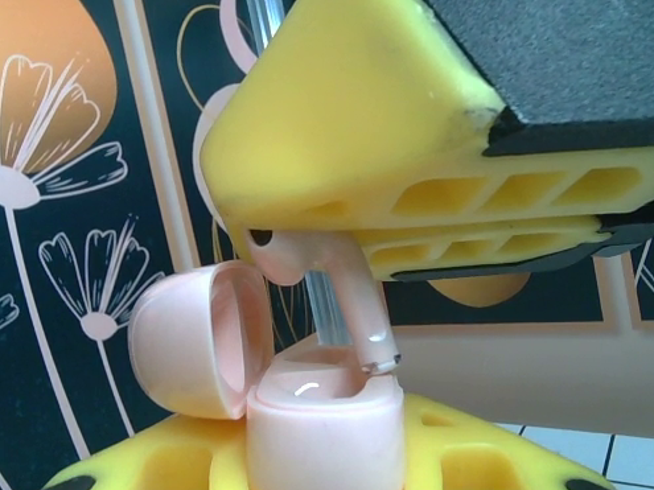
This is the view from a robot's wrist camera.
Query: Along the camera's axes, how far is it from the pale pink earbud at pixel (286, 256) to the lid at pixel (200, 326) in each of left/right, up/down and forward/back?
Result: 1.1 centimetres to the left, 0.9 centimetres down, 0.8 centimetres back
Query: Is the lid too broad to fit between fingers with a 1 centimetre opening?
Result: yes
